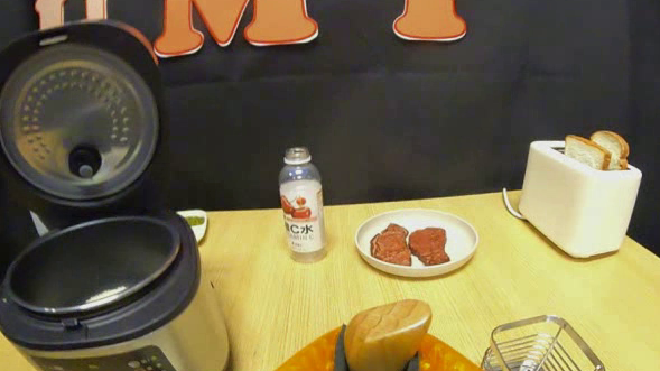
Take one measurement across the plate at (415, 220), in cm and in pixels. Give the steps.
Actual size ~ 20.8 cm
Edges: (355, 243), (477, 243)
Size in the image = 477 - 355 = 122 px
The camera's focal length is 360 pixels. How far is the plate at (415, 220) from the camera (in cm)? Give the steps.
Depth = focal length * actual size / size in the image = 360 * 20.8 / 122 = 61.4 cm
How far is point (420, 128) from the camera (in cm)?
78.6
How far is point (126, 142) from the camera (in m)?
0.337
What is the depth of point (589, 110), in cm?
82.1
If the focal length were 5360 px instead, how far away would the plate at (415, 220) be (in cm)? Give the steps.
Depth = focal length * actual size / size in the image = 5360 * 20.8 / 122 = 913.8 cm
